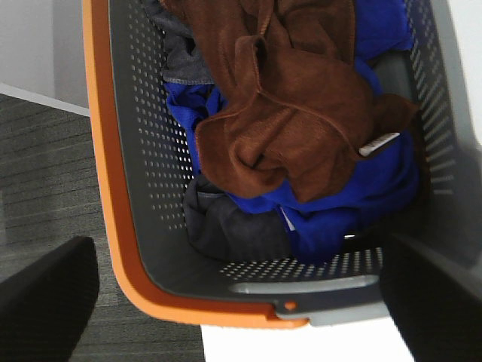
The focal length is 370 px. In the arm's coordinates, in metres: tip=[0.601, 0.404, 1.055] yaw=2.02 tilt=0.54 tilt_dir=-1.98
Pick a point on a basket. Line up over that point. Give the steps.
Basket: at (144, 189)
Where the gripper would land: (328, 210)
Offset right in the picture ≈ -0.156 m
Offset up in the picture ≈ 0.015 m
Picture right, in the arm's axes = (cos(yaw), sin(yaw)) = (cos(2.02), sin(2.02)) = (-0.434, 0.901)
Picture up, in the arm's axes = (-sin(yaw), cos(yaw)) = (-0.901, -0.434)
Move = offset right * picture right + offset up * picture up = -0.156 * (-0.434, 0.901) + 0.015 * (-0.901, -0.434) = (0.054, -0.147) m
Target = tip + move = (0.601, 0.404) + (0.054, -0.147) = (0.655, 0.257) m
Distance to move = sqrt(0.054^2 + (-0.147)^2) = 0.157 m
Already lined up (within 0.02 m)? 0.157 >= 0.02, so no
